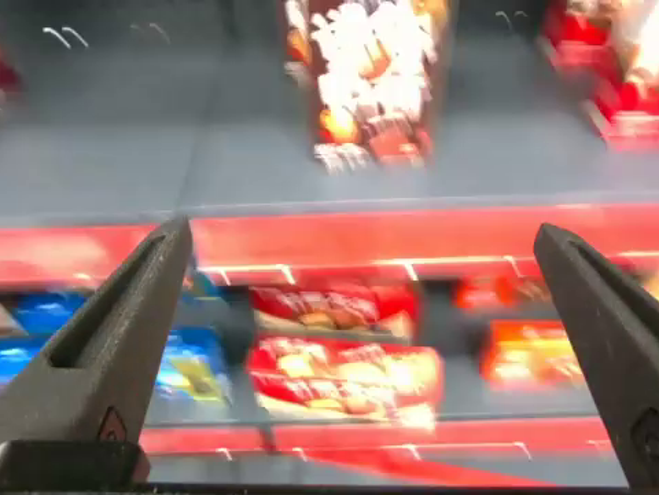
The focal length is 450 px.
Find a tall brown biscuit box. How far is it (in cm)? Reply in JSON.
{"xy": [378, 39], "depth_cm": 28.4}
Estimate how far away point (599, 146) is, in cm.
37.7
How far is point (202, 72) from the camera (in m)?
0.462
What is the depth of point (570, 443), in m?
0.683
